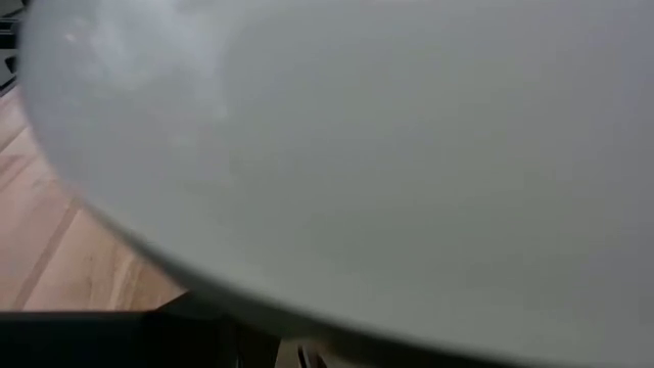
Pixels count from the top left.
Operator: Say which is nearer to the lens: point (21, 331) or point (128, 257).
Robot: point (21, 331)
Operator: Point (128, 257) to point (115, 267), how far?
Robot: approximately 0.9 cm
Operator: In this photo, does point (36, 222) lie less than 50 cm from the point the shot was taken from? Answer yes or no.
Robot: yes
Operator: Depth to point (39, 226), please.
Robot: approximately 22.4 cm
